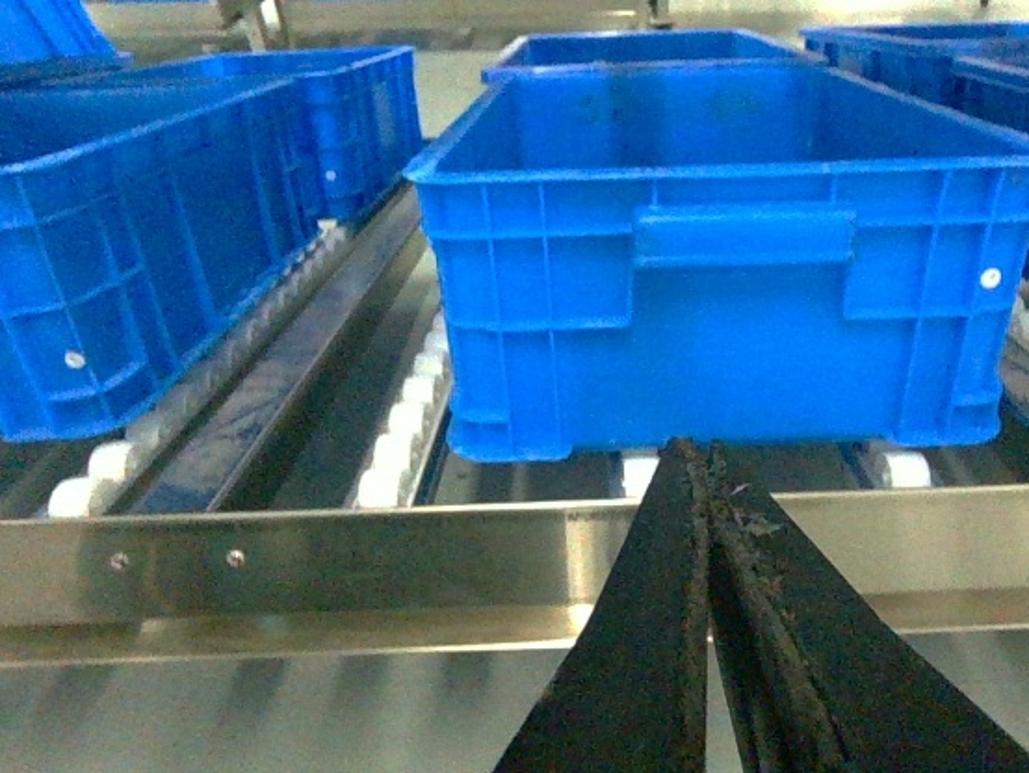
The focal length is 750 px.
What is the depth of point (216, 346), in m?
0.57
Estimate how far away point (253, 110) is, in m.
0.67
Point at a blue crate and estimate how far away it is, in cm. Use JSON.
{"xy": [703, 253], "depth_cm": 34.3}
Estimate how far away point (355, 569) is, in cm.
38.4
